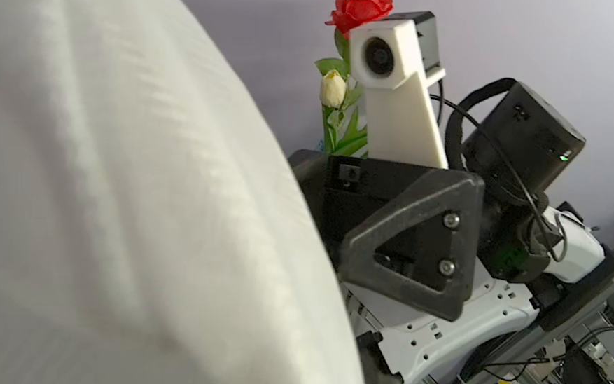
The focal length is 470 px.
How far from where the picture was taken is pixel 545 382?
4.195ft

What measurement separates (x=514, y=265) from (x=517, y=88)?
123 millimetres

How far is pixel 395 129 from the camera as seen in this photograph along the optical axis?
0.24m

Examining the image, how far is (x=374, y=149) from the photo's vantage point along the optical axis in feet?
0.83

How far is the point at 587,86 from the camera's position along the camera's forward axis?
656 mm

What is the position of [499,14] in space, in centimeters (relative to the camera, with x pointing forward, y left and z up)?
(66.1, -29.0, 24.9)

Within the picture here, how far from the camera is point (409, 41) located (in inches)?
8.90

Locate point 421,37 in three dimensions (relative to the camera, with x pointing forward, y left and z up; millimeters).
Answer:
(235, -60, 76)

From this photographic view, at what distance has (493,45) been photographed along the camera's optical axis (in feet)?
2.21

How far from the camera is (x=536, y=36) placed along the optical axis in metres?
0.66

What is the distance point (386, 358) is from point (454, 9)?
473 mm

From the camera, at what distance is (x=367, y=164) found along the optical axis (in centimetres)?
25.0

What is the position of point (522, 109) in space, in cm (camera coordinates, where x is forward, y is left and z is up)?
(26.4, -12.7, 4.6)

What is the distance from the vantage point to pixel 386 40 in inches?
8.79

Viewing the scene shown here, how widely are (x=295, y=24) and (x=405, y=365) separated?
499mm
